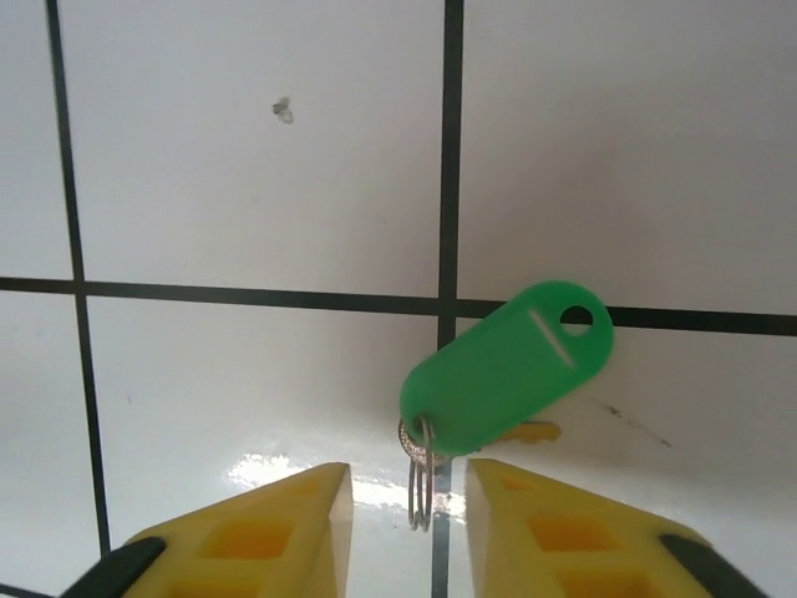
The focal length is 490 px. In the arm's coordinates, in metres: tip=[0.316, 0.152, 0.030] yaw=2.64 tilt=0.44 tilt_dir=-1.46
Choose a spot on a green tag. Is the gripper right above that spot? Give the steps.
Green tag: pixel (504, 371)
Going straight down, the gripper lands at: (426, 453)
Offset right in the picture ≈ 0.017 m
Offset up in the picture ≈ 0.019 m
Picture right, in the arm's axes = (cos(yaw), sin(yaw)) = (cos(2.64), sin(2.64)) = (-0.877, 0.481)
Picture up, in the arm's axes = (-sin(yaw), cos(yaw)) = (-0.481, -0.877)
Move = offset right · picture right + offset up · picture up = 0.017 · (-0.877, 0.481) + 0.019 · (-0.481, -0.877) = (-0.024, -0.008) m
New position = tip + move = (0.316, 0.152) + (-0.024, -0.008) = (0.292, 0.144) m
Distance to move = √((-0.024)² + (-0.008)²) = 0.025 m
Lined up (within 0.02 m)? 0.025 ≥ 0.02, so no
